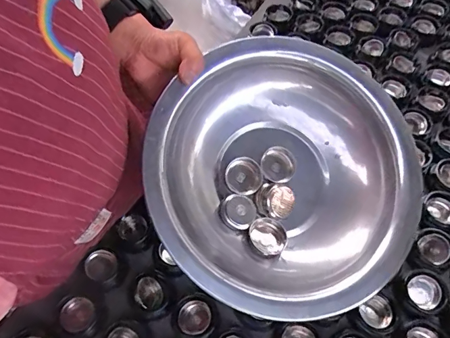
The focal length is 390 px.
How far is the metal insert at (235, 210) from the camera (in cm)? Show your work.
Edges: (218, 212), (256, 212)
True span ≈ 4.4 cm
Apparent span = 256 - 218 = 38 px
Distance from the camera = focal length * true span / apparent span = 390 * 4.4 / 38 = 45.2 cm
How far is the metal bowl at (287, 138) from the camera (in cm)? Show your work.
Edges: (286, 36), (286, 322)
True span ≈ 33.5 cm
Apparent span = 322 - 36 = 286 px
Distance from the camera = focal length * true span / apparent span = 390 * 33.5 / 286 = 45.7 cm
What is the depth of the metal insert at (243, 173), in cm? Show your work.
Edges: (224, 176), (263, 176)
True span ≈ 4.7 cm
Apparent span = 263 - 224 = 39 px
Distance from the camera = focal length * true span / apparent span = 390 * 4.7 / 39 = 47.0 cm
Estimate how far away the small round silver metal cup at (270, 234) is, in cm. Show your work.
Edges: (267, 217), (267, 256)
True span ≈ 4.5 cm
Apparent span = 256 - 217 = 39 px
Distance from the camera = focal length * true span / apparent span = 390 * 4.5 / 39 = 45.0 cm
